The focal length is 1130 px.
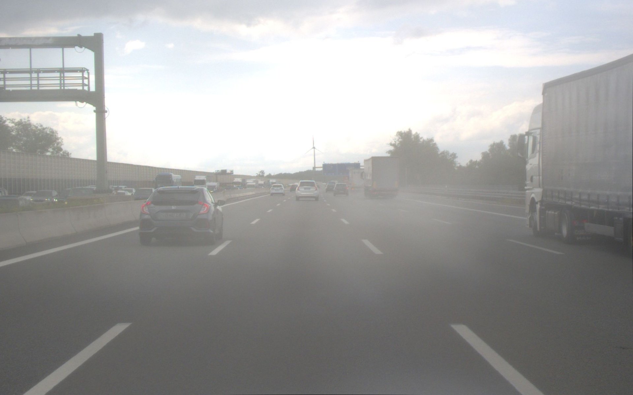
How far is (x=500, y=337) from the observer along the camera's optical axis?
11059mm

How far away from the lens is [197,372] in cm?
895

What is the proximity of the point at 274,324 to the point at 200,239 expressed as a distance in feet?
44.0

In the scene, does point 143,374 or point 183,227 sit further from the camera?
point 183,227

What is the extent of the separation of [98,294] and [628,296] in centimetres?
705

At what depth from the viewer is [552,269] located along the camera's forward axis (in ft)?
63.2

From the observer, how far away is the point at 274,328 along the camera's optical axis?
1175cm

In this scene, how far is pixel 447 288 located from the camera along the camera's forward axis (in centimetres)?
1596

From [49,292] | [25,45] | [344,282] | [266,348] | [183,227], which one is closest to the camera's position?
[266,348]

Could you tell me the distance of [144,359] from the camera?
9.51 metres

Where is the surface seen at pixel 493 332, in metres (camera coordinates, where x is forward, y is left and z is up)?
(11.35, -1.80, -1.39)

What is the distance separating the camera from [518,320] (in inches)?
487

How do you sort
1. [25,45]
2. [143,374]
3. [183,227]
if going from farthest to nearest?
1. [25,45]
2. [183,227]
3. [143,374]

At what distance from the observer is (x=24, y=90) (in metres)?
50.5

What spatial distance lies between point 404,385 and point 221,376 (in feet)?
5.01

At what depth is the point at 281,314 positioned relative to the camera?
12836 millimetres

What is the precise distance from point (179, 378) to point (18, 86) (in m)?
44.8

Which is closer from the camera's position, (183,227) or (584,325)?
(584,325)

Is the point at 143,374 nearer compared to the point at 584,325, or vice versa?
the point at 143,374

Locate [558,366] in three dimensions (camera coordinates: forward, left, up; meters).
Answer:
(9.26, -2.00, -1.41)

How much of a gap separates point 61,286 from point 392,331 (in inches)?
263

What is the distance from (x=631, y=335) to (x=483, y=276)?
6660 mm

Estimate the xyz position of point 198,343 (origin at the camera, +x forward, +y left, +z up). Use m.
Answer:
(10.49, 1.08, -1.38)
